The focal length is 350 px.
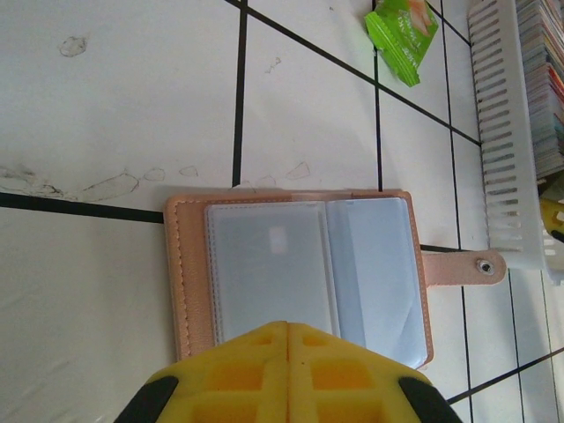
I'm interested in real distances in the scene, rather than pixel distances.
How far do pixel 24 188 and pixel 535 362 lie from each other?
0.428 m

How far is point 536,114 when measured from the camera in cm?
28.0

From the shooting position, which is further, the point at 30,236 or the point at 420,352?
the point at 420,352

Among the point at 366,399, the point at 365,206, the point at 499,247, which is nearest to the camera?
the point at 366,399

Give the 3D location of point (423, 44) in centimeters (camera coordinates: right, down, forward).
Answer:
(9.6, -11.4, 23.3)

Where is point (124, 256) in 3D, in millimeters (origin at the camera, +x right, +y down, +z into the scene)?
(-50, 14, 112)

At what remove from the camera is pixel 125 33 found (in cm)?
12.1

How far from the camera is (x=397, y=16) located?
21.5cm

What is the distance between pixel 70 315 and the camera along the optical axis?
0.101 meters

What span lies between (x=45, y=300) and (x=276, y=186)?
0.095 metres

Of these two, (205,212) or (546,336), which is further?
(546,336)

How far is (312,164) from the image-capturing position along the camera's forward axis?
17.2 centimetres

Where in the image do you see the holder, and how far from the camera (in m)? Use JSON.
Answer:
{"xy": [300, 273], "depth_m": 0.146}

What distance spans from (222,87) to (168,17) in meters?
0.032

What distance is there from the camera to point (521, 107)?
0.931 ft

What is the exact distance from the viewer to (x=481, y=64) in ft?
1.039

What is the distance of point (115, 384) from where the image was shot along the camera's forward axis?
0.106 meters

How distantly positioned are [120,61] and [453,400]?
0.887 ft

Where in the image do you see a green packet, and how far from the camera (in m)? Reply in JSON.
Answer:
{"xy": [401, 35], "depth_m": 0.215}
